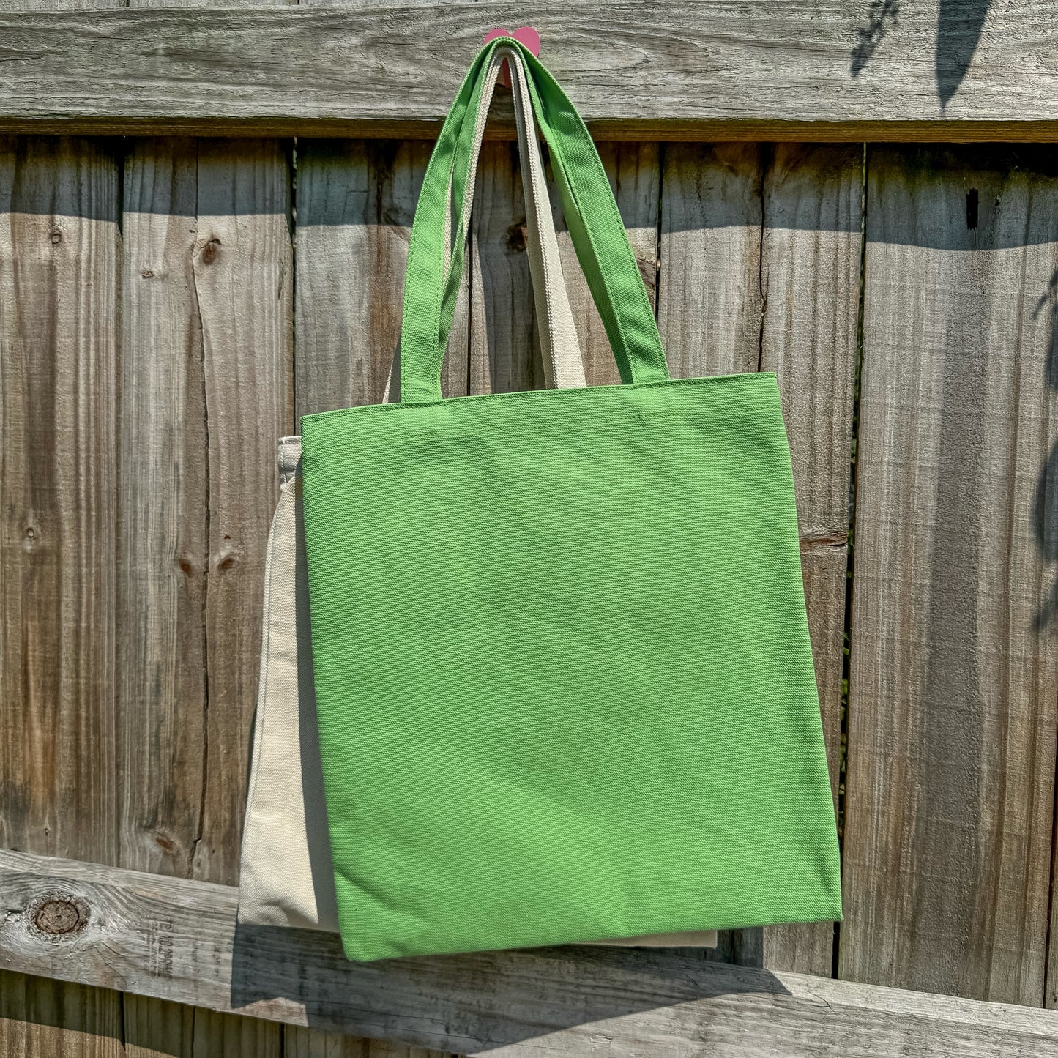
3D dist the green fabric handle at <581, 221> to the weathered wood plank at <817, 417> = 0.250 m
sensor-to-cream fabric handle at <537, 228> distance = 0.883 m
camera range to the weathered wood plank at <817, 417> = 0.932 m
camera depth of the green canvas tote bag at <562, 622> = 0.849 m
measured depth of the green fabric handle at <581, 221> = 0.874 m
